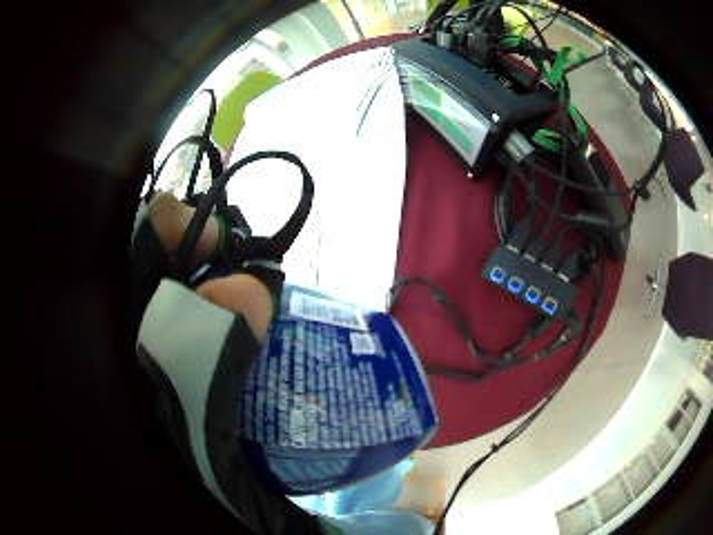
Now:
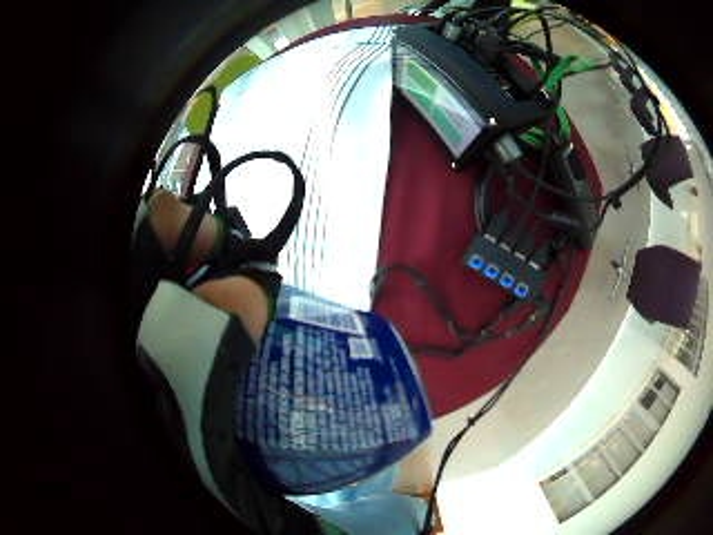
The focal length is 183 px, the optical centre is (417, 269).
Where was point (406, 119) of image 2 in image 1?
[423, 135]
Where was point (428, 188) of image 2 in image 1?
[446, 200]
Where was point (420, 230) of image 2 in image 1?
[438, 243]
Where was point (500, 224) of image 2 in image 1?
[523, 232]
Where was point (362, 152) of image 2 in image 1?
[379, 167]
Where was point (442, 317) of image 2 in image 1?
[462, 337]
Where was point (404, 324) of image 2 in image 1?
[421, 343]
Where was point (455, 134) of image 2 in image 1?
[466, 140]
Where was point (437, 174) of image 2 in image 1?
[455, 187]
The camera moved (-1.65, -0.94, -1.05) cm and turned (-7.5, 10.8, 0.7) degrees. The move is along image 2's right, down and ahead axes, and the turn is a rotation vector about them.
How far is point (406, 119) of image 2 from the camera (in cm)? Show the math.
Same point in image 1: (423, 135)
Lens distortion: too large to triangulate
Depth: about 16.2 cm
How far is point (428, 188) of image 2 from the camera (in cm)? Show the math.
Same point in image 1: (446, 200)
Lens distortion: small
Without the rotation = (446, 200) rotated by (7.5, -10.8, -0.7) degrees = (411, 172)
Shift in x = 411 - 428 = -17 px
Pixels from centre = 411 - 417 = -6 px
Depth = (focal length * move right - pixels from centre * move ahead) / shift = (183 * (-1.65) - (-6) * (-1.05)) / (-17) = (-301.95 - 6.3) / (-17) = -308.25 / (-17) = 18.1 cm
